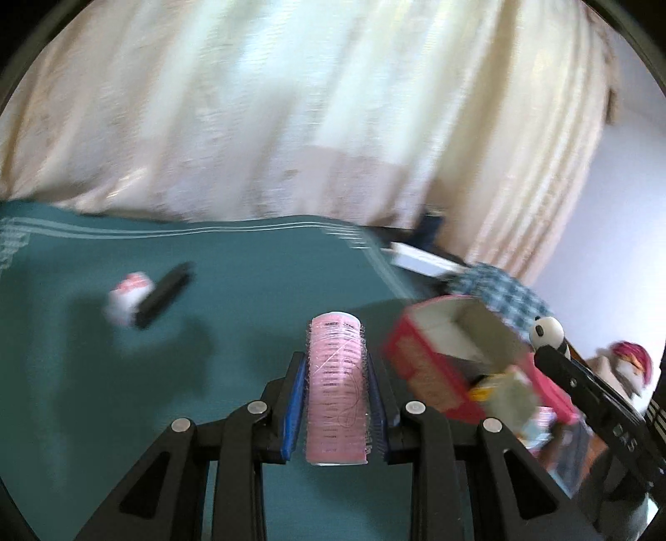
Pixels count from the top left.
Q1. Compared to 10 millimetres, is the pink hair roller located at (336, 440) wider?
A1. Yep.

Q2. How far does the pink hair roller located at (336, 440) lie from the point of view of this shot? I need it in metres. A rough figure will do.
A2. 0.08

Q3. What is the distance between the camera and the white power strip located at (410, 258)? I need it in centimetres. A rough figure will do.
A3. 47

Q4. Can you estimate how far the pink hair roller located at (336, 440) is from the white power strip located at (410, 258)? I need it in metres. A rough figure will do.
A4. 0.43

